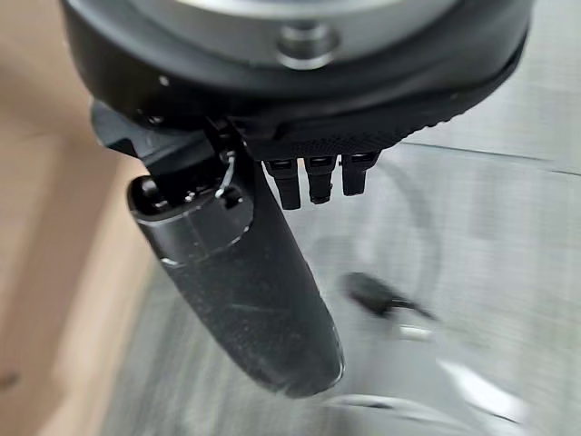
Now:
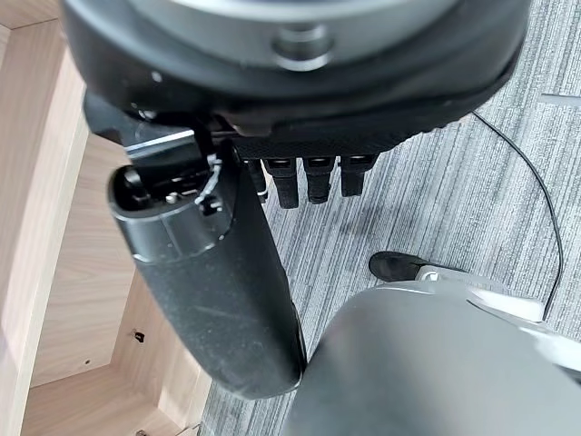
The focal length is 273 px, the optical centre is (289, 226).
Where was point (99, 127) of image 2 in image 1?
on the gripper
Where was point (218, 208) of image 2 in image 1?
moved
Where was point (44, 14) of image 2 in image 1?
out of view
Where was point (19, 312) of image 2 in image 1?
out of view
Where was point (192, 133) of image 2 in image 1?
moved
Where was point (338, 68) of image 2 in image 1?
on the gripper
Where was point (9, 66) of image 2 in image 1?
out of view
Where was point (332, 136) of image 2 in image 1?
on the gripper
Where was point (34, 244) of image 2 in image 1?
out of view
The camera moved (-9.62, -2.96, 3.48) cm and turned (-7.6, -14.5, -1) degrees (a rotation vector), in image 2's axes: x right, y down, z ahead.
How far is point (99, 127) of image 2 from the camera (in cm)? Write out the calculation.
Match in image 1: it moves with the camera, so can't triangulate
Depth ≈ 6.0 cm
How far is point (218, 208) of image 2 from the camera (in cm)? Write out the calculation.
Match in image 1: it moved, so can't triangulate
Depth ≈ 5.9 cm
